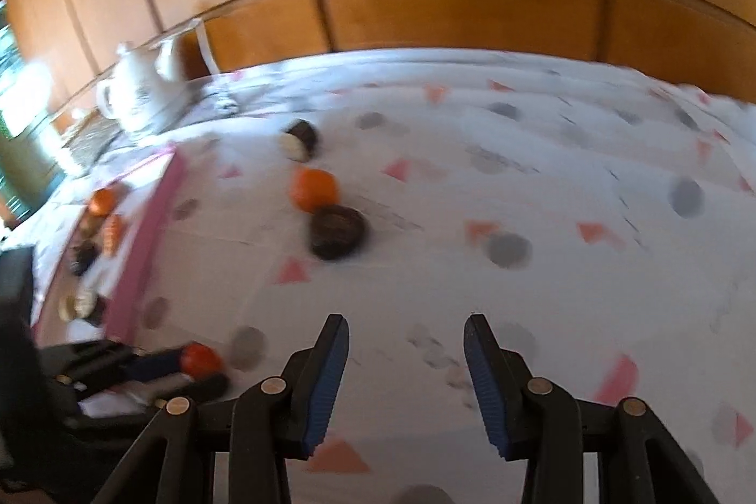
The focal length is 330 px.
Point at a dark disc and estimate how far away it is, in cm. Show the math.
Pixel: (339, 229)
Edge pixels: (309, 232), (367, 232)
Size in pixels = 367 - 309 = 58 px
Real size ~ 4.1 cm
Distance = focal length * real size / size in pixels = 330 * 4.1 / 58 = 23.3 cm
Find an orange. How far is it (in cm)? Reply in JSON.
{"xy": [312, 187], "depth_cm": 24.3}
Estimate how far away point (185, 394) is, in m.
0.141
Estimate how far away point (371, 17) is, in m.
0.388
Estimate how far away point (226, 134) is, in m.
0.367
